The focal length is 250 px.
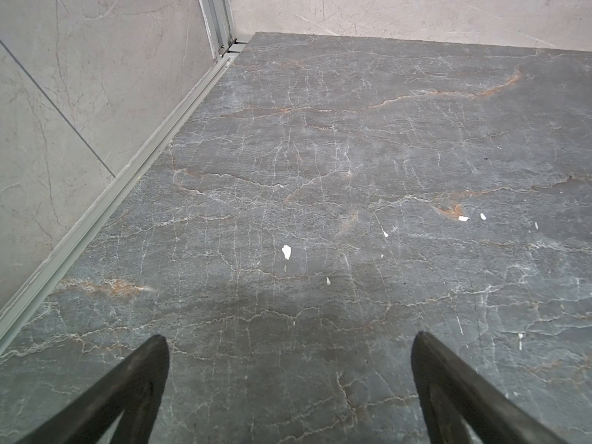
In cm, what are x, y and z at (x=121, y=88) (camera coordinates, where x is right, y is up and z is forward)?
(-19.8, 14.1, 27.0)

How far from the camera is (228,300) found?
0.521 feet

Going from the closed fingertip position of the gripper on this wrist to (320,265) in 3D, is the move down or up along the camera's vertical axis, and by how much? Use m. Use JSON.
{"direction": "up", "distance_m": 0.020}

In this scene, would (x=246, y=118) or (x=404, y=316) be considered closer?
(x=404, y=316)

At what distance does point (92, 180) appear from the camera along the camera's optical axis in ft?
0.85

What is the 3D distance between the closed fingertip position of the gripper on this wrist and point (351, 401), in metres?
0.06

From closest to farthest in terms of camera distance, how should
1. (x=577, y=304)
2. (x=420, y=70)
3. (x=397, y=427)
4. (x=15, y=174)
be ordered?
1. (x=397, y=427)
2. (x=577, y=304)
3. (x=15, y=174)
4. (x=420, y=70)

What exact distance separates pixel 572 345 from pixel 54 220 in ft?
1.29

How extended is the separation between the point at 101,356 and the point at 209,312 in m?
0.06

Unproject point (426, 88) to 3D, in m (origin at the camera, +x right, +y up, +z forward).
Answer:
(0.142, 0.137, 0.270)

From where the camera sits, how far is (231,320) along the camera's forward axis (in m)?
0.15

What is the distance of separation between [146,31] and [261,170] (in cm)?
23.8

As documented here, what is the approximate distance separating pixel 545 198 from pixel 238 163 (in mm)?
242

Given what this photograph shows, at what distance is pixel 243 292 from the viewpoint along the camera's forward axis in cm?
16.1

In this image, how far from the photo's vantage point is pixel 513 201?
18.8cm

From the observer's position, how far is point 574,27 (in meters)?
0.30

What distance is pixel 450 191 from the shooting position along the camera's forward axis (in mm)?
196

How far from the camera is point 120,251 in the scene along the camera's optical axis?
0.18 metres

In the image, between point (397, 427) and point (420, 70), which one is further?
point (420, 70)

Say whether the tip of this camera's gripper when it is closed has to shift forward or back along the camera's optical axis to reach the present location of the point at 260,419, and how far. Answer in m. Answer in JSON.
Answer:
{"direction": "forward", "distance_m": 0.031}

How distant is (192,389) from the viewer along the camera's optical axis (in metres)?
0.14

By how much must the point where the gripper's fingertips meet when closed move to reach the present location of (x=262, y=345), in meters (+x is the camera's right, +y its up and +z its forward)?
(-0.017, -0.019, 0.049)

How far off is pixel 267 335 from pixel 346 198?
110mm

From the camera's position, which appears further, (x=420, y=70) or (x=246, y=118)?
(x=420, y=70)

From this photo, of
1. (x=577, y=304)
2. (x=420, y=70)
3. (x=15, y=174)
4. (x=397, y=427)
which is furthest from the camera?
(x=420, y=70)

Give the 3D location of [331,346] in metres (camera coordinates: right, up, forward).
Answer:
(0.020, -0.065, 0.143)

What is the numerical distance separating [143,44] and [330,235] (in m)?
0.31
